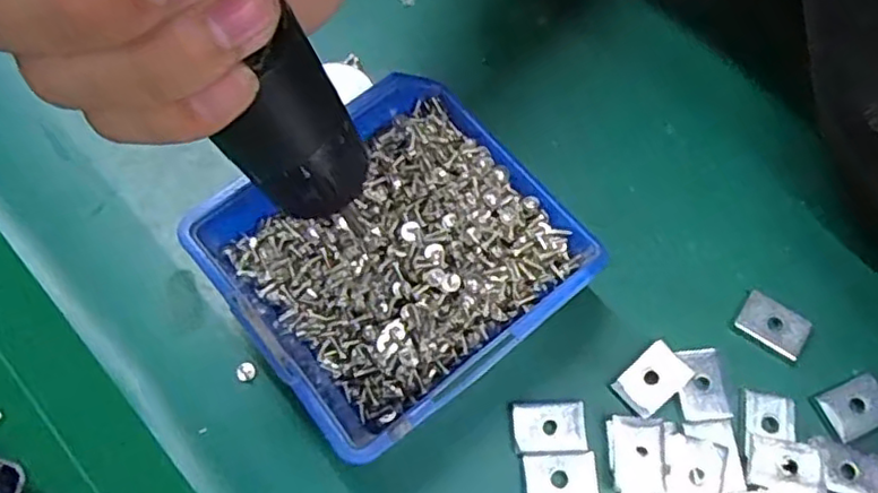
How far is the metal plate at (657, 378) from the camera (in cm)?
28.3
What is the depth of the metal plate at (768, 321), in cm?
29.4
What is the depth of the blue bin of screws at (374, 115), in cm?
28.0
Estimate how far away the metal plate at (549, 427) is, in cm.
28.1
